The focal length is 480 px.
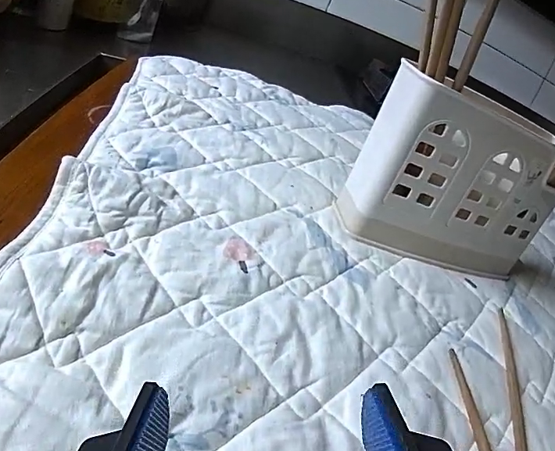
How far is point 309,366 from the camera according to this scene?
257 millimetres

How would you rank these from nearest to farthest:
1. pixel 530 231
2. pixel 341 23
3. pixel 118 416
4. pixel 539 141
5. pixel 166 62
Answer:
pixel 118 416
pixel 539 141
pixel 530 231
pixel 166 62
pixel 341 23

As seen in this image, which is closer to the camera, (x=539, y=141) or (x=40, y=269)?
(x=40, y=269)

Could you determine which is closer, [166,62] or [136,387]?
[136,387]

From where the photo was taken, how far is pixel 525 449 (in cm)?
25.0

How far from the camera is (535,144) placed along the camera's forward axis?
1.176 feet

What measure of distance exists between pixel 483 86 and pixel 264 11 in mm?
638

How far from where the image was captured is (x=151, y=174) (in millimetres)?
379

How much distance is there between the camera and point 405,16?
45.99 inches

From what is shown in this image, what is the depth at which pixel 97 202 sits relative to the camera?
30.8 cm

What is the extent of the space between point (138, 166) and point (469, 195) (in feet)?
0.90

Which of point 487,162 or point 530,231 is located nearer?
point 487,162

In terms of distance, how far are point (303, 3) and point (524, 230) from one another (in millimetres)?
928

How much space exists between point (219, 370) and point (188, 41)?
81.1 cm

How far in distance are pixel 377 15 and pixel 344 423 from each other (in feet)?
3.83

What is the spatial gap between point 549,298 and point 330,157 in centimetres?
29.0

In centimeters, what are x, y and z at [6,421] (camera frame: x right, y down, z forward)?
(-11.2, 7.9, 16.4)

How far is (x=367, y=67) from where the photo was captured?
109.7 centimetres

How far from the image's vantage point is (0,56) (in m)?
0.54

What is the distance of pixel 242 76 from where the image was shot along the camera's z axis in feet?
2.27

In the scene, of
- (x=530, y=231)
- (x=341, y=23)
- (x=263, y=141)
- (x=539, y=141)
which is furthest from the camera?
(x=341, y=23)

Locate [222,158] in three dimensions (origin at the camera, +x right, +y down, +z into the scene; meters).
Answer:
(-0.051, -0.063, 0.445)

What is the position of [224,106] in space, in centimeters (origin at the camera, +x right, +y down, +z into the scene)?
(-6.1, -14.1, 55.5)
